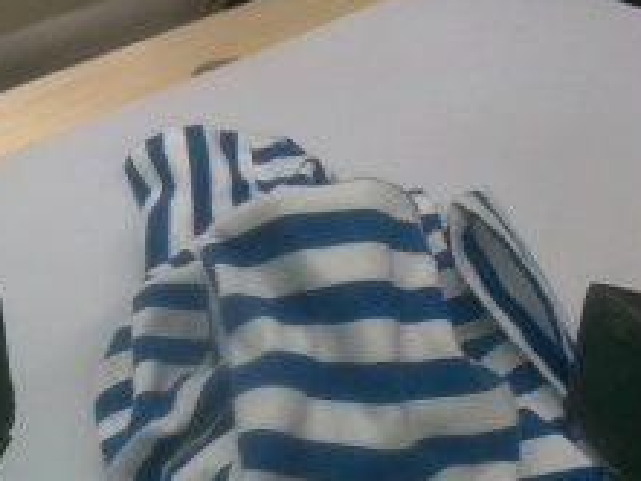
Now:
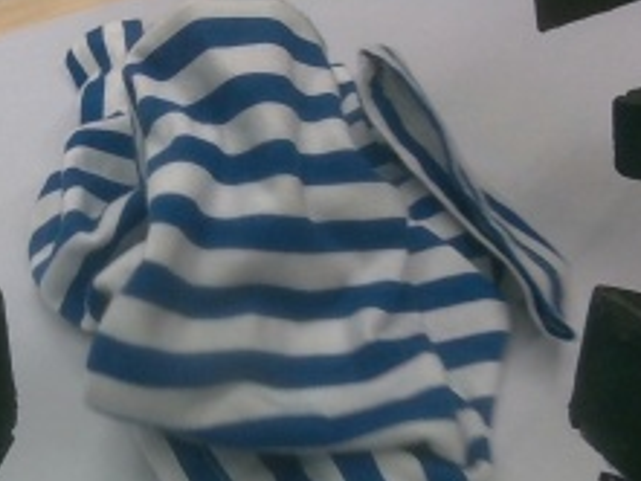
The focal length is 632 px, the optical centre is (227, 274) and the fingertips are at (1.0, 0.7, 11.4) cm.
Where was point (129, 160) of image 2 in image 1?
[201, 314]
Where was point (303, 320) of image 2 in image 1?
out of view
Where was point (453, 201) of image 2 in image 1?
[559, 374]
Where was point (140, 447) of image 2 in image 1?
out of view
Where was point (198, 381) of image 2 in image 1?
out of view
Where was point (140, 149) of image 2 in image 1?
[220, 335]
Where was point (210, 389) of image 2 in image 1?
out of view
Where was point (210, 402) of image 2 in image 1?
out of view
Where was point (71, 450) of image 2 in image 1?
out of view
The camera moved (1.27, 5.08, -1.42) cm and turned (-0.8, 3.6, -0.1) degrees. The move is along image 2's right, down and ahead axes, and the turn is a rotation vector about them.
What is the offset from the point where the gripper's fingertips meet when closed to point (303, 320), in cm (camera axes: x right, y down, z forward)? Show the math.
Same point in image 1: out of view, so can't triangulate
Depth ≈ 16.5 cm
Right of the camera = (x - centre x) × depth / focal length = (303 - 227) × 16.5 / 632 = 2.0 cm
Down from the camera = (y - centre y) × depth / focal length = (320 - 274) × 16.5 / 632 = 1.2 cm
From the fingertips = (right, down, depth) - fingertips = (2.0, 1.2, 16.5) - (1.0, 0.7, 11.4) = (1.0, 0.5, 5.1) cm
Would the fingertips close on that exact spot? no
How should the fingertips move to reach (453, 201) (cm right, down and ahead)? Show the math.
Same point in image 1: (559, 374)
Lens distortion: small
Corrected for the turn = (559, 374) rotated by (0.8, -3.6, 0.1) degrees = (509, 363)
Disparity in y = 363 - 201 = 162 px
Pixels from centre = 363 - 274 = 89 px
Depth = (focal length × move down - pixels from centre × move ahead) / disparity = (632 × 5.08 - 89 × (-1.42)) / 162 = (3210.56 - (-126.38)) / 162 = 3336.94 / 162 = 20.6 cm
Right of the camera = (x - centre x) × depth / focal length = (453 - 227) × 20.6 / 632 = 7.4 cm
Down from the camera = (y - centre y) × depth / focal length = (201 - 274) × 20.6 / 632 = -2.4 cm
From the fingertips = (right, down, depth) - fingertips = (7.4, -2.4, 20.6) - (1.0, 0.7, 11.4) = (6.4, -3.1, 9.2) cm
Would the fingertips close on that exact spot? no
